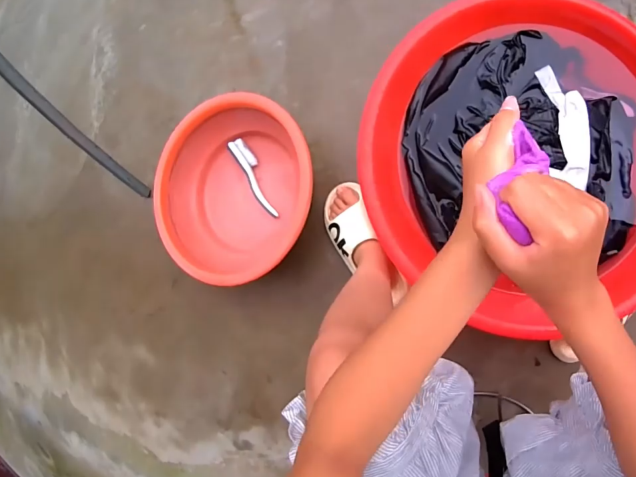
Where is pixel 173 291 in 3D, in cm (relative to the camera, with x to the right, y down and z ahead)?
(-39.8, 13.8, 105.5)

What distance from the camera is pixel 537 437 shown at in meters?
0.39

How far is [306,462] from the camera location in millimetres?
289

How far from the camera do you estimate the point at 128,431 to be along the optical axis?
1.19 m

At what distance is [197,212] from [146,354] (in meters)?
0.51

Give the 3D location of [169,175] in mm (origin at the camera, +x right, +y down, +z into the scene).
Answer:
(-336, -135, 864)

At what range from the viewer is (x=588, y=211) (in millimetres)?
203

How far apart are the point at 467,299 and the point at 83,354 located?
4.563 ft

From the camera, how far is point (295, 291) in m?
0.89

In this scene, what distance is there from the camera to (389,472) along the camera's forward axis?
0.35m

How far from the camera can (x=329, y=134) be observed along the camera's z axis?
0.88m

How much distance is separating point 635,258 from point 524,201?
1.685 feet

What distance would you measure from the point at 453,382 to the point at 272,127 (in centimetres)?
62.7

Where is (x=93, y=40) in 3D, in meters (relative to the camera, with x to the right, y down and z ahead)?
(-0.852, -0.667, 1.177)

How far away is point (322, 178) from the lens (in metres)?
0.88

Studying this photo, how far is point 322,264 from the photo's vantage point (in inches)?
33.89
